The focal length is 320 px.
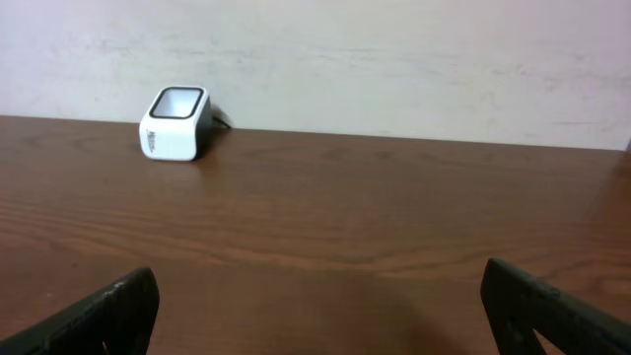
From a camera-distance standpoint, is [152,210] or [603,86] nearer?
[152,210]

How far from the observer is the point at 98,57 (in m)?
0.571

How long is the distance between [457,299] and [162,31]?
58.4cm

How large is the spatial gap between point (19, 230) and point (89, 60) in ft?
1.167

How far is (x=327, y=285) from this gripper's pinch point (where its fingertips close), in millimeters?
216

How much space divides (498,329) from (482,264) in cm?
27.2

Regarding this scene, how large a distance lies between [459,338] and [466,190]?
0.789ft

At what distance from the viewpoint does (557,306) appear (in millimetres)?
68

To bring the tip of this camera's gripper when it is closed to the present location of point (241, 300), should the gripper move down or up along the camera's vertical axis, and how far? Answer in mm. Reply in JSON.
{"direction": "down", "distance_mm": 75}

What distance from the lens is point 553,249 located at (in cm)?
34.5

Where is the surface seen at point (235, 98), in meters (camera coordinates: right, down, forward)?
(-0.142, -0.143, 0.586)

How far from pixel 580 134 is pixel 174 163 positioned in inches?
27.51

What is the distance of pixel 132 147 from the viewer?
0.538 metres

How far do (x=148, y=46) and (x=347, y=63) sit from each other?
1.141ft

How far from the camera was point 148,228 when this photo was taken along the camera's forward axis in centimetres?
36.4

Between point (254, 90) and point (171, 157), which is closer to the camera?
point (171, 157)

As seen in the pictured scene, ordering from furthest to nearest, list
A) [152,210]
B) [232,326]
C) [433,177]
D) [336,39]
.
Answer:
[336,39], [433,177], [152,210], [232,326]

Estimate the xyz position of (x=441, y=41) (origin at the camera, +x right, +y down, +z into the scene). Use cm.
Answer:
(20.6, -21.5, 51.0)

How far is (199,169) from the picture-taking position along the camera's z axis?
1.580 feet

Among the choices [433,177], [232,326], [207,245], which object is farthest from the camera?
[433,177]

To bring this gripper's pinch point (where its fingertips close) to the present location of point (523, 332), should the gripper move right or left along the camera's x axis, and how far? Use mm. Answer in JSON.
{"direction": "right", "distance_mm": 55}

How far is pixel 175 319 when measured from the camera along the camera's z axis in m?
0.265

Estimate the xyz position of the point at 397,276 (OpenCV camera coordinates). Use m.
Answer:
(0.083, 0.098, 0.311)

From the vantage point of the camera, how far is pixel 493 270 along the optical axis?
3.56 inches

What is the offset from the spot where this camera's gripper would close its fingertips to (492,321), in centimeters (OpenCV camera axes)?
(5.2, 0.7, -0.4)

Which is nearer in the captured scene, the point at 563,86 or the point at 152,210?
the point at 152,210

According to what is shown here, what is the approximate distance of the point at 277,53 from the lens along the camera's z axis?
1.773ft
